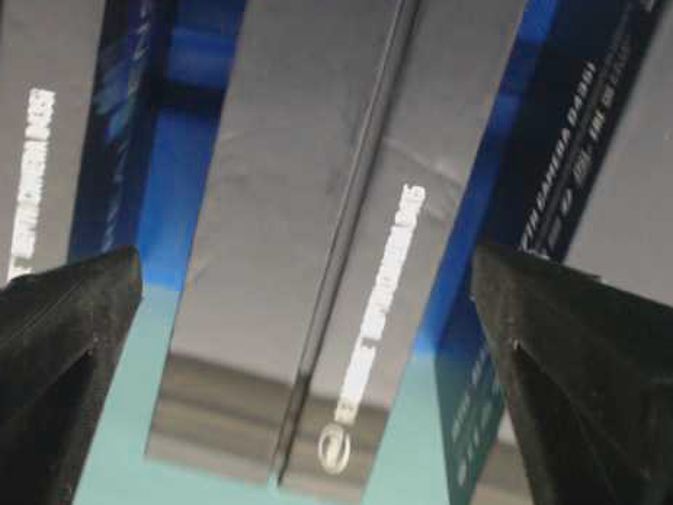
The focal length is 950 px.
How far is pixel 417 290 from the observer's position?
21.0cm

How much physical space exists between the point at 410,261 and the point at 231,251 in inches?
1.55

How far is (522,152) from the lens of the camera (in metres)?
0.27

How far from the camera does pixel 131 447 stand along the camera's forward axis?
0.36 metres

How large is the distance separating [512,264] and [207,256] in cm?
8.7

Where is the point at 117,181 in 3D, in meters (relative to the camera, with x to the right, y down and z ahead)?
(-0.058, -0.019, 0.250)

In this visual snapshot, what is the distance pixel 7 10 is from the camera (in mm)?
190

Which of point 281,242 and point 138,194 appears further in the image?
point 138,194

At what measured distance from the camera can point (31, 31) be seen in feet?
0.63

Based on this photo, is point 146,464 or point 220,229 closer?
point 220,229

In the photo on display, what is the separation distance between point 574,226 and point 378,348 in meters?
0.05

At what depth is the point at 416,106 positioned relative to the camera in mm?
194

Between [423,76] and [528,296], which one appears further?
[423,76]

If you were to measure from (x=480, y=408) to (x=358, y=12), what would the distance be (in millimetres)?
107

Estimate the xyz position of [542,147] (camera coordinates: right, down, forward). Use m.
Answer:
(0.054, -0.027, 0.249)

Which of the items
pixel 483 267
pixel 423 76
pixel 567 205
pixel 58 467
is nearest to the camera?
pixel 58 467

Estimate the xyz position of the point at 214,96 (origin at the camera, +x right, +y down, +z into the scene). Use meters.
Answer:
(-0.037, -0.048, 0.288)

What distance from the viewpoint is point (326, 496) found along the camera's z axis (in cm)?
23.0

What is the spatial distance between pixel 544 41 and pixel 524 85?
1.4 centimetres

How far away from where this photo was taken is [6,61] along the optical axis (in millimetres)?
194

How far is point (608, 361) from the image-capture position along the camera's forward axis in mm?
103

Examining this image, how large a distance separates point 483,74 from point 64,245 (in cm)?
9.8

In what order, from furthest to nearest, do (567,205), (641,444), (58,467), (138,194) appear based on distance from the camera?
(138,194) > (567,205) > (58,467) > (641,444)
